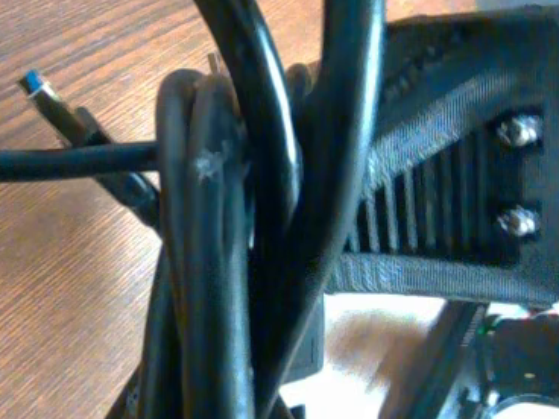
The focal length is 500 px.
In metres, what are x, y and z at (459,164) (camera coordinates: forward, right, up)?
(0.109, 0.037, 0.010)

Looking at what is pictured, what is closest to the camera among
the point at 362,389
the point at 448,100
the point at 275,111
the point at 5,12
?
the point at 275,111

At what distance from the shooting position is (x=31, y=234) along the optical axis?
24.0 centimetres

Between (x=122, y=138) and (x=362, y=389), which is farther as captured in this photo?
(x=362, y=389)

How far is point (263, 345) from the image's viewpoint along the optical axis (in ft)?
0.246

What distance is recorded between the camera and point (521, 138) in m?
0.107

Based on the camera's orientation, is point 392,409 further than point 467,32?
Yes

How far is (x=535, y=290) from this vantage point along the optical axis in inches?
4.69

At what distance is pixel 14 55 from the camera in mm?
248

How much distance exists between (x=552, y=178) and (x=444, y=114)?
2.8 centimetres

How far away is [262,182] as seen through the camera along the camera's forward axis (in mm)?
72

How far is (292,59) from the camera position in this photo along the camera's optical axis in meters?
0.377

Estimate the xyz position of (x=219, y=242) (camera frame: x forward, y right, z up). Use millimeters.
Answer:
(64, -8, -4)

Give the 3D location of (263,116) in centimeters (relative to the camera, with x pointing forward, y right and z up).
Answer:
(7.2, -0.3, 1.4)

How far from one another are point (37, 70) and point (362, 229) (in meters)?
0.224

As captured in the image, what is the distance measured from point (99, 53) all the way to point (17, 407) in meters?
0.198

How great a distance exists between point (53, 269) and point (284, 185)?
0.212 metres

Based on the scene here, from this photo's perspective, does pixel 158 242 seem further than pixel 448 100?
Yes

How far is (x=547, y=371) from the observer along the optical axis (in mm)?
369

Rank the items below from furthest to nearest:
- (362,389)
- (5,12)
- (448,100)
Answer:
(362,389), (5,12), (448,100)

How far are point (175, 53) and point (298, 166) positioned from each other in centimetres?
26.7

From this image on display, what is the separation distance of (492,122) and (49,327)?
22.2 centimetres

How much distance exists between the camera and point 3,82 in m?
0.242
